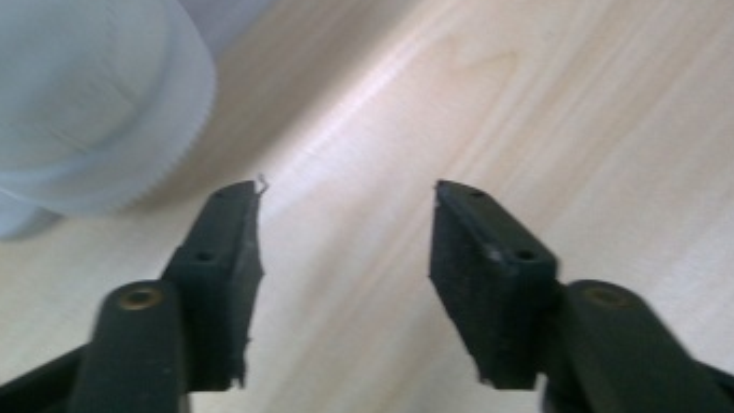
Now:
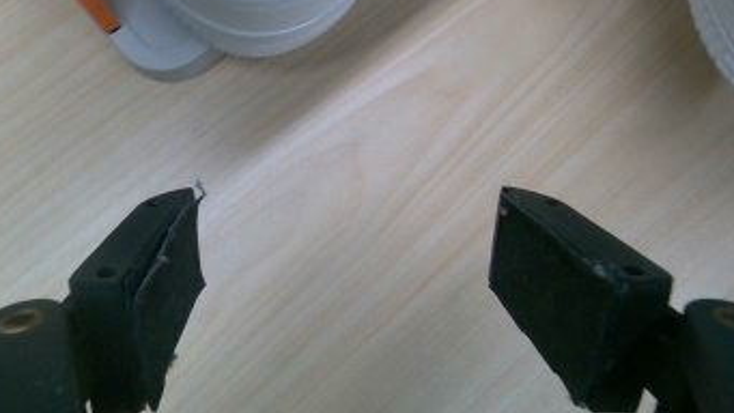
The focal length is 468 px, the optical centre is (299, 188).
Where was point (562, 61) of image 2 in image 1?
[482, 150]
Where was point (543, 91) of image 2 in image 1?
hidden
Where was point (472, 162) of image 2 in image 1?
[380, 295]
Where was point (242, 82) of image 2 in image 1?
[99, 229]
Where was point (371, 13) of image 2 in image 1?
[244, 123]
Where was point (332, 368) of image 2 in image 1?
out of view
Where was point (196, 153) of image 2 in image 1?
[53, 323]
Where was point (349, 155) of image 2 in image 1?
hidden
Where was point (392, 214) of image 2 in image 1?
[288, 373]
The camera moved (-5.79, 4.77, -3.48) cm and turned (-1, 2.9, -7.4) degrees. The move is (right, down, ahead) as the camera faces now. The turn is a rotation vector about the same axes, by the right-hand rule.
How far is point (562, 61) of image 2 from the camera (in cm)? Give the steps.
In image 1: (482, 150)
Lens distortion: small
Without the rotation = (482, 150) rotated by (1, -2.9, 7.4) degrees = (459, 165)
Disparity in y = 165 - 61 = 104 px
Pixels from centre = 165 - 188 = -23 px
Depth = (focal length * move down - pixels from centre * move ahead) / disparity = (468 * 4.77 - (-23) * (-3.48)) / 104 = (2232.36 - 80.04) / 104 = 2152.32 / 104 = 20.7 cm
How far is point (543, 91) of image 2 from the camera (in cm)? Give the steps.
In image 1: hidden, so can't triangulate
Depth by eye: about 20.2 cm
